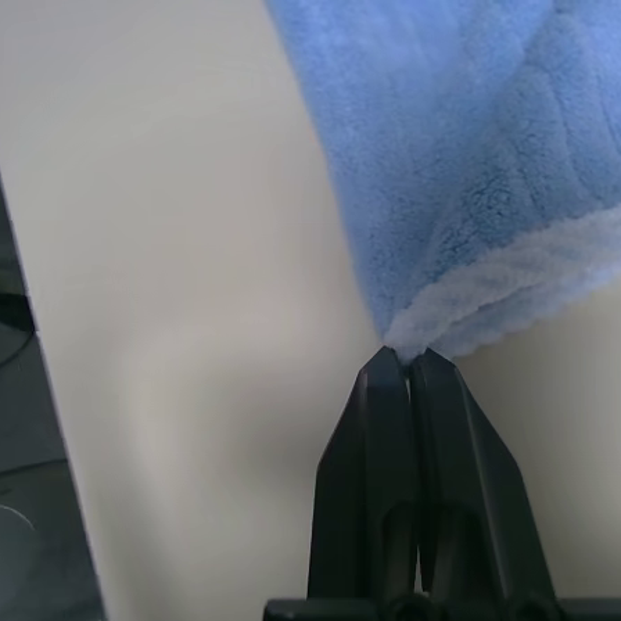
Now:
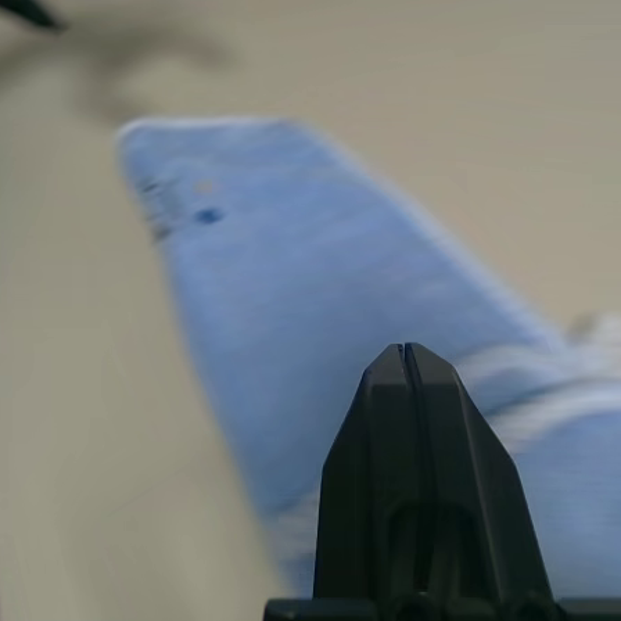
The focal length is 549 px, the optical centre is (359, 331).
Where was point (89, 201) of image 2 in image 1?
out of view
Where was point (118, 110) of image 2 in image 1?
out of view
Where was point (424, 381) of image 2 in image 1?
on the gripper
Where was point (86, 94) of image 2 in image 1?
out of view
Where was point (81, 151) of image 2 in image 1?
out of view
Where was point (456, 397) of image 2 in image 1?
on the gripper
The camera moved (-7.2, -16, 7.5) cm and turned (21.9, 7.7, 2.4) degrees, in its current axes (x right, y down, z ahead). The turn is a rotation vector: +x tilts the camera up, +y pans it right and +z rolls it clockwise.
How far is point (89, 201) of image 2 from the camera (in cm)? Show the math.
In image 1: out of view, so can't triangulate
Depth ≈ 31.2 cm
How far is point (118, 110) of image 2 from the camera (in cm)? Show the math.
In image 1: out of view, so can't triangulate
Depth ≈ 37.1 cm
